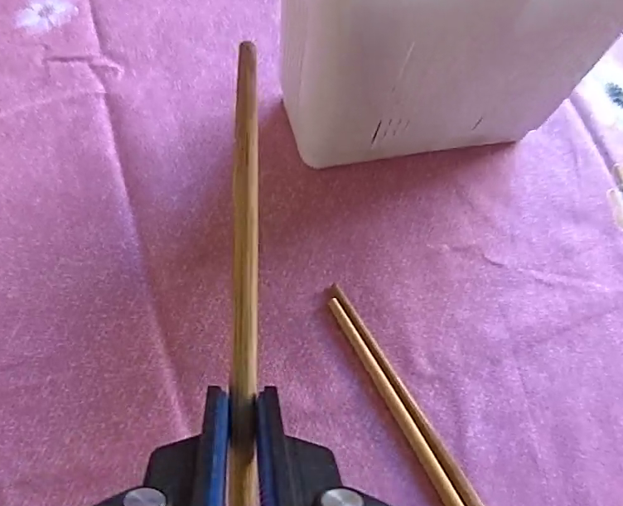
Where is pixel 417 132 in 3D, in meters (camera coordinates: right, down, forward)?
(0.050, -0.055, 0.227)

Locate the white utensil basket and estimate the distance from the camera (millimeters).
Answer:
(452,9), 145 millimeters

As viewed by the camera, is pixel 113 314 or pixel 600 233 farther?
pixel 600 233

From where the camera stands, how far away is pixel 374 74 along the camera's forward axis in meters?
0.174

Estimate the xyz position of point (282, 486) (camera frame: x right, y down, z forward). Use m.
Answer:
(-0.004, 0.041, 0.084)

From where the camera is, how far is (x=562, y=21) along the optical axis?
15.9cm

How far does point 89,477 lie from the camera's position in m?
0.187

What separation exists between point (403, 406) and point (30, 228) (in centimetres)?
19.3

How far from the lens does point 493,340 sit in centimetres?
22.8

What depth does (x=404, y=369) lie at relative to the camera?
219 millimetres

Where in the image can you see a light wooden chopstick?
(244,198)

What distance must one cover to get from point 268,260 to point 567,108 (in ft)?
0.693

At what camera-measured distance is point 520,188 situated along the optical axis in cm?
25.7

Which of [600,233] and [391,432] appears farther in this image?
[600,233]

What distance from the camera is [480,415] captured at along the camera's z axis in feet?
0.711

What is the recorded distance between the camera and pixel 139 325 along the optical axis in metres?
0.211

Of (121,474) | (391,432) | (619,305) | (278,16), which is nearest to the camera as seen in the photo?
(121,474)

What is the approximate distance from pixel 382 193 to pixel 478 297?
68mm

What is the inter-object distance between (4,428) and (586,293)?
29.4 cm

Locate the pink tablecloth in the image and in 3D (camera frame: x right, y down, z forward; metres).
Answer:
(46, 265), at (-0.123, 0.005, 0.215)
